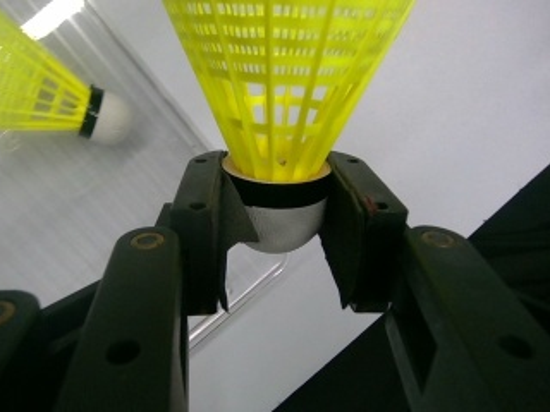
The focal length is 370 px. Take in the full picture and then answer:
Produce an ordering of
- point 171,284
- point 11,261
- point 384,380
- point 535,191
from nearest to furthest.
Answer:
point 171,284
point 11,261
point 384,380
point 535,191

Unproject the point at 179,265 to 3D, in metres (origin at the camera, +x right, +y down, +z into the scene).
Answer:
(-0.018, 0.011, 0.070)

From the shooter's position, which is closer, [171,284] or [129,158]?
[171,284]

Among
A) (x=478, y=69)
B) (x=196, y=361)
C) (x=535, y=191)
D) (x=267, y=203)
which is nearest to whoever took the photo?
(x=267, y=203)

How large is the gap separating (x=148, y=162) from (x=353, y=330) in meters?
0.181

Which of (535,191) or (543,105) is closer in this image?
(543,105)

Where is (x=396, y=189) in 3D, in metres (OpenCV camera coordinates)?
(0.083, -0.011, 0.261)

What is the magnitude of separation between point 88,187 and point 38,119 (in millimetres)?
53

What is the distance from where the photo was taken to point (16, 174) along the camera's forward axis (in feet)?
0.647

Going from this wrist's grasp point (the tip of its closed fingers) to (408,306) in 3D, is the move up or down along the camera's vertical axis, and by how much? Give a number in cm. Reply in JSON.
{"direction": "down", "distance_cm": 2.6}

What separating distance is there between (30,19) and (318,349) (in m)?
0.266

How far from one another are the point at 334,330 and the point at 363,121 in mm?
145

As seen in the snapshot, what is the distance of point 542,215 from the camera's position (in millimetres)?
375

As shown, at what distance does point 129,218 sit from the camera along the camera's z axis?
0.217 meters

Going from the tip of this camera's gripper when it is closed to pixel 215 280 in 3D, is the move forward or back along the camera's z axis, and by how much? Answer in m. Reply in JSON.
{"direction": "back", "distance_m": 0.025}

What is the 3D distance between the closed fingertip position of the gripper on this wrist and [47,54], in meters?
0.132

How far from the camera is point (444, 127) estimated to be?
0.263m

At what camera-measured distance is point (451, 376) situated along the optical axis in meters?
0.058

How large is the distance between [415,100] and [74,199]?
8.81 inches

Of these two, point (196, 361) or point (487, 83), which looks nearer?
point (196, 361)

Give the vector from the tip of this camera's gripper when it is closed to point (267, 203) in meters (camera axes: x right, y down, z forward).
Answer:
(-0.001, 0.004, -0.012)

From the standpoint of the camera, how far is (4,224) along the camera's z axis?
19.9 centimetres

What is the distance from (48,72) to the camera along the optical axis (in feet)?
0.527

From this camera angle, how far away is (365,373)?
1.078 feet

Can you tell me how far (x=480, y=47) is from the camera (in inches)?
10.29

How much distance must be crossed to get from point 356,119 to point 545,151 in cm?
15.7

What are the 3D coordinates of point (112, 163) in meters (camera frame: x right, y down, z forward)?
(-0.094, -0.024, 0.210)
